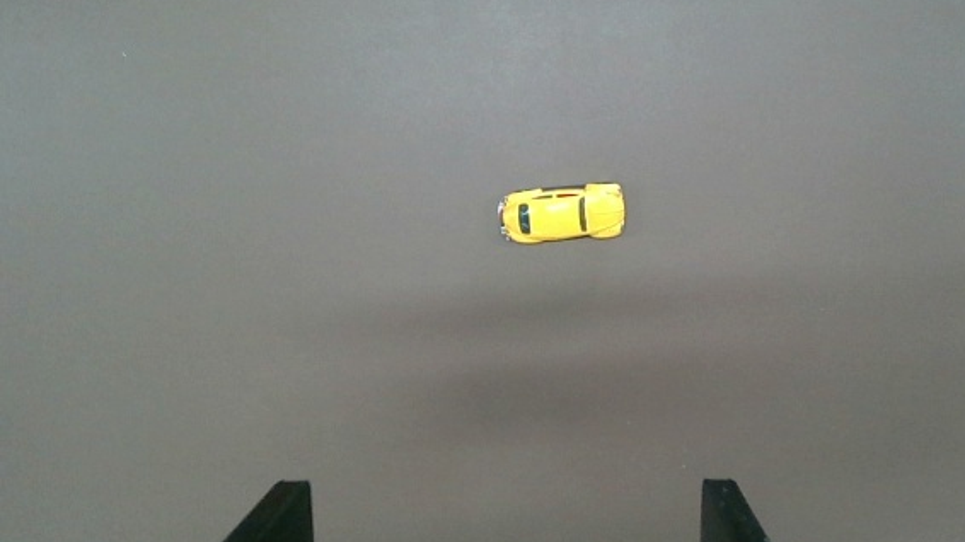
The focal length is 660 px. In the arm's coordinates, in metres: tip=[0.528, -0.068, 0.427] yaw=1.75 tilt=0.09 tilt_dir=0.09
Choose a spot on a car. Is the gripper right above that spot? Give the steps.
Car: at (563, 212)
Spot straight below the gripper: (542, 229)
Error right in the picture ≈ 0.018 m
Error up in the picture ≈ 0.015 m
Picture right, in the arm's axes = (cos(yaw), sin(yaw)) = (cos(1.75), sin(1.75)) = (-0.178, 0.984)
Picture up, in the arm's axes = (-sin(yaw), cos(yaw)) = (-0.984, -0.178)
Move = error right * picture right + error up * picture up = 0.018 * (-0.178, 0.984) + 0.015 * (-0.984, -0.178) = (-0.018, 0.015) m
Target = tip + move = (0.528, -0.068) + (-0.018, 0.015) = (0.510, -0.053) m
Distance to move = sqrt((-0.018)^2 + 0.015^2) = 0.023 m
Lined up (within 0.02 m)? 0.023 >= 0.02, so no
